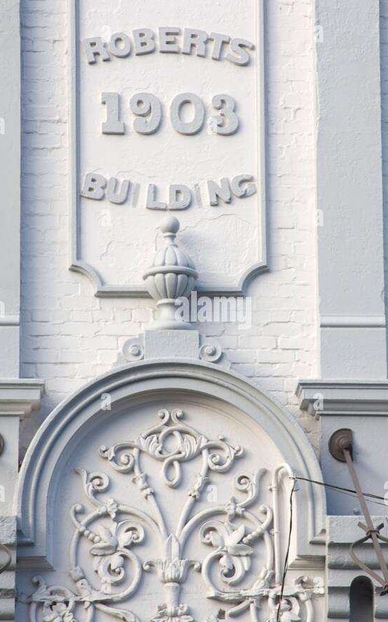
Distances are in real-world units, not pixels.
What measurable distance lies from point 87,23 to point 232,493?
3435 millimetres

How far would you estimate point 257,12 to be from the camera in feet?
46.0

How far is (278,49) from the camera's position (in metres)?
14.0

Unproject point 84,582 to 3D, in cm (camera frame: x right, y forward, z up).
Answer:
(-70, 1286, -174)

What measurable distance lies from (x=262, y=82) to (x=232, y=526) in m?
3.10

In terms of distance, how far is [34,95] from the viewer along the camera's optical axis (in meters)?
13.8

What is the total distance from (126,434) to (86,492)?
1.56 feet

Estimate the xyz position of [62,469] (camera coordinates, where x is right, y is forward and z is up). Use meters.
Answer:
(-0.85, 13.10, -1.03)

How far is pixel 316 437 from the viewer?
43.5 feet

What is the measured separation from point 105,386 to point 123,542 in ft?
3.35

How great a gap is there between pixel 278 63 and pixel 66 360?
2562 mm

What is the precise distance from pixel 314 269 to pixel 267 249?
34cm

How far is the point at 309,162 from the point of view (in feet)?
45.2

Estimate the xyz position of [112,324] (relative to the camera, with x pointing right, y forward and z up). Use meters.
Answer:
(-0.54, 13.45, -0.09)

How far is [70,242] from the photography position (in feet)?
44.4

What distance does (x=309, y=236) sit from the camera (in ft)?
44.8

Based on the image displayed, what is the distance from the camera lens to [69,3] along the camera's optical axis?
45.8 feet

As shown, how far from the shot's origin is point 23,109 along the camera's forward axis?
45.2 feet
